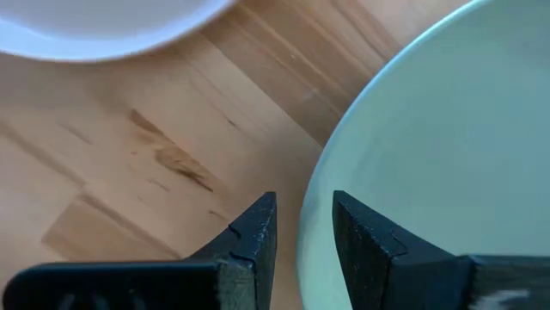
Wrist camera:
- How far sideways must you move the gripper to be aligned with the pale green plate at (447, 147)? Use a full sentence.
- The sideways correction needed to align the end effector with the pale green plate at (447, 147) is 7 cm right.
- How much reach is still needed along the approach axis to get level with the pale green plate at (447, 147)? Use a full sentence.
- The axial distance from the jaws to the pale green plate at (447, 147) is 2 cm.
